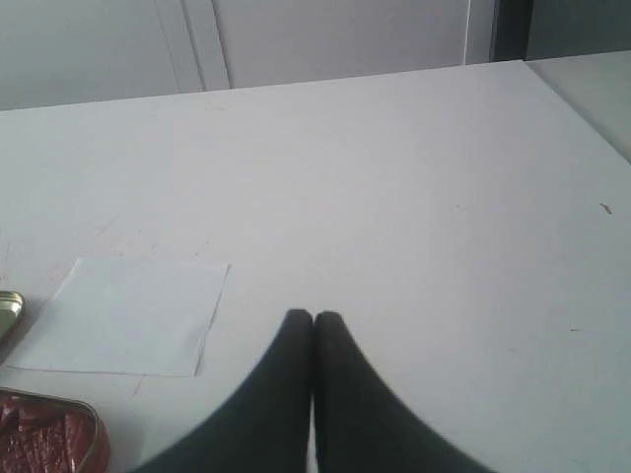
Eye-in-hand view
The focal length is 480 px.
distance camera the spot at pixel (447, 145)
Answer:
502mm
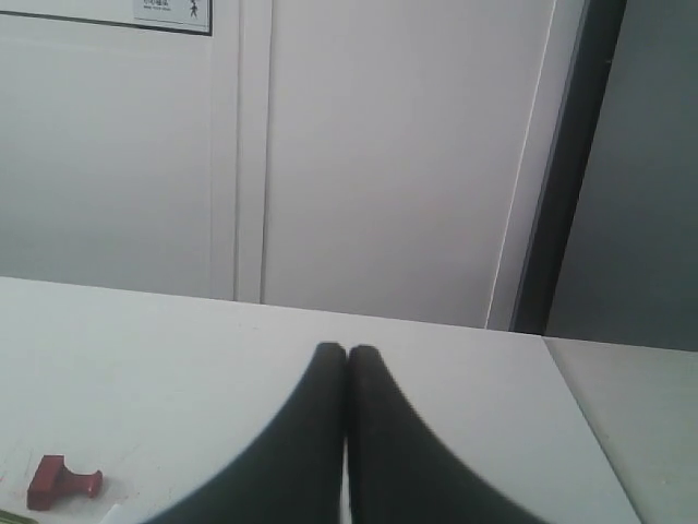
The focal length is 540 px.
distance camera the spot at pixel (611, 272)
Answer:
957mm
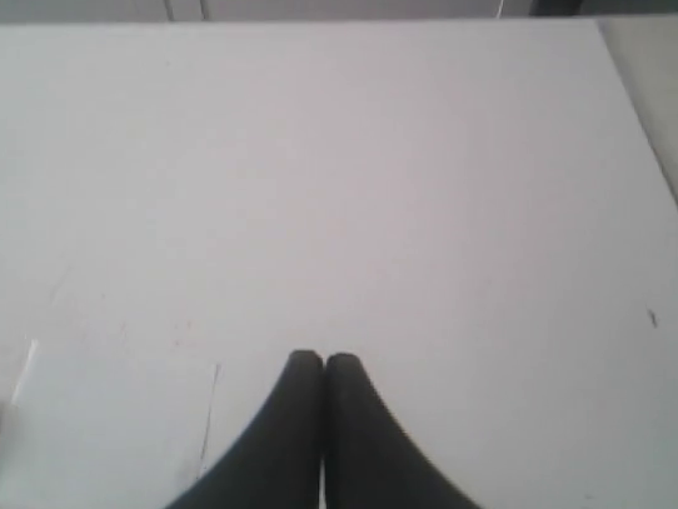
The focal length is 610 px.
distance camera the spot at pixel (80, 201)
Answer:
509mm
